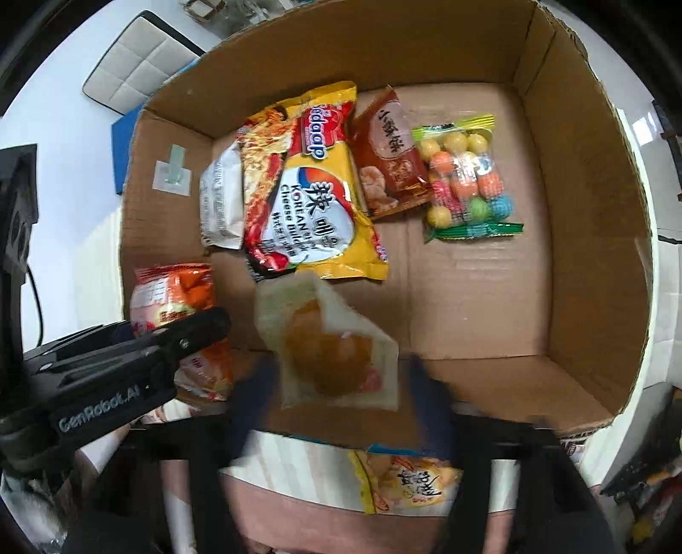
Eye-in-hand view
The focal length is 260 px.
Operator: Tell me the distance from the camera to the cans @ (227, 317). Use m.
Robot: This photo doesn't show any cans.
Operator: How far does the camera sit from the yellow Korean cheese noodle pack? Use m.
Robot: About 0.178 m.
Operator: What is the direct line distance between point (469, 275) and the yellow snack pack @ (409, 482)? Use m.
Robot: Looks like 0.187 m.
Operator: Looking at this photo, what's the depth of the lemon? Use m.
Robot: This image doesn't seem to have a lemon in it.
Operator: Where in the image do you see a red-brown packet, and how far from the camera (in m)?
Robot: (388, 158), 0.165 m
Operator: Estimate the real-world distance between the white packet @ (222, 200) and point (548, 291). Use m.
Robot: 0.279 m or so.
